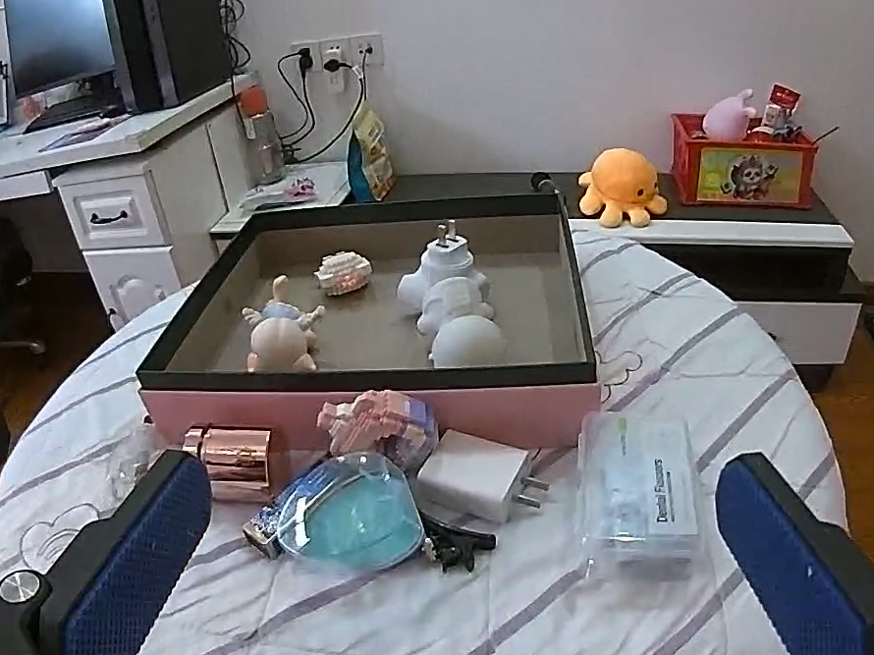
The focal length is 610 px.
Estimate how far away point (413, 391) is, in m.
0.33
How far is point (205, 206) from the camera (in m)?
1.35
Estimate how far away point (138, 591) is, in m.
0.08
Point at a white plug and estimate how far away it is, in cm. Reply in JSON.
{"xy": [472, 475], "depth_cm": 30.4}
